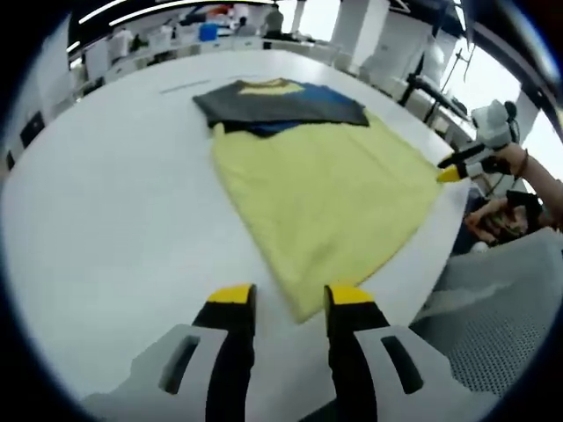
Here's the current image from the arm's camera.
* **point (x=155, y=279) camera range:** 0.105 meters
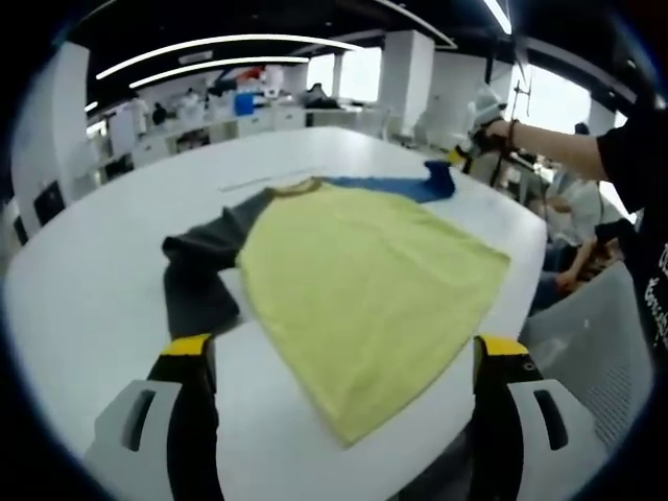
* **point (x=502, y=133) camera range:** 0.302 meters
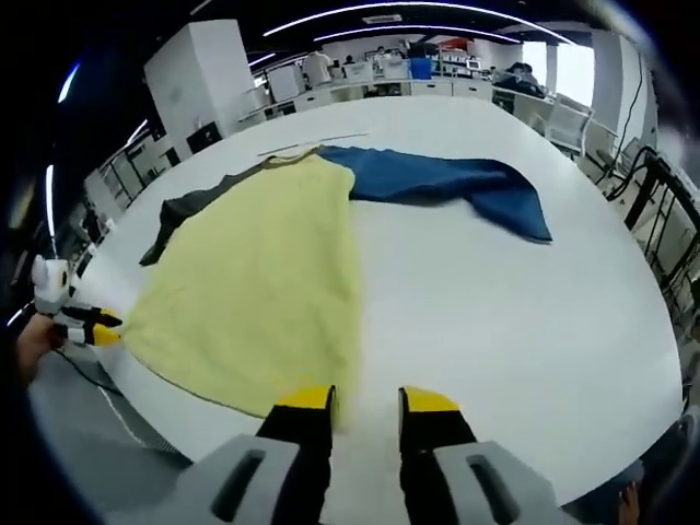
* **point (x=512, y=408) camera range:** 0.103 meters
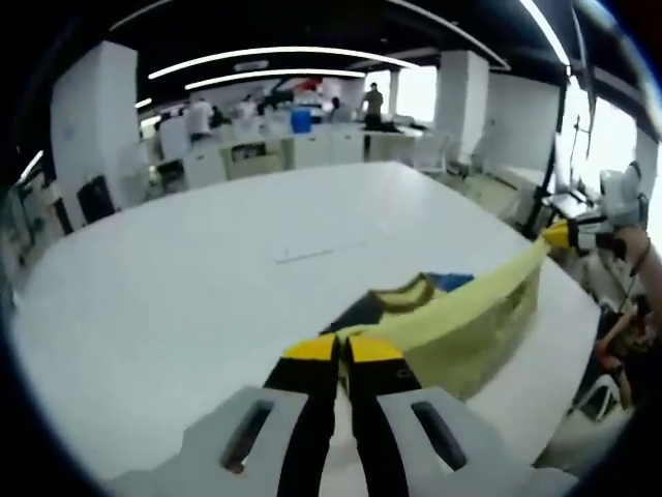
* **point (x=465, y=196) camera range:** 2.779 meters
